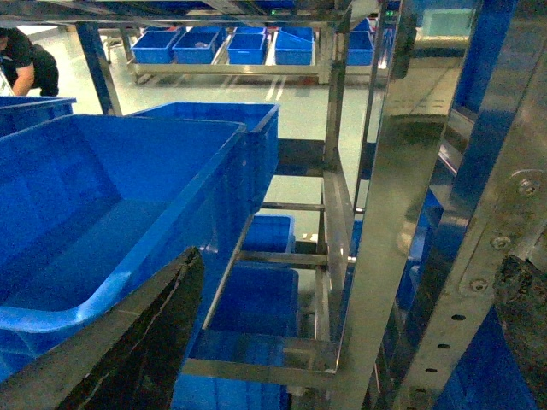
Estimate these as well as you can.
Input: Estimate depth: point <408, 38>. I need it in inches.
Output: 6.6 inches
Input: Tell me the distance from the viewpoint to point <380, 333>. I need it in inches.
Output: 13.6 inches
Input: Which one is less deep in the scene, point <346, 330> or point <213, 284>?
Output: point <346, 330>
Input: Let me know the depth of point <338, 156>. I need it in inches.
Output: 38.8 inches
Input: Distance between point <338, 156> and point <380, 333> please
I need it in inches.
Output: 27.8 inches
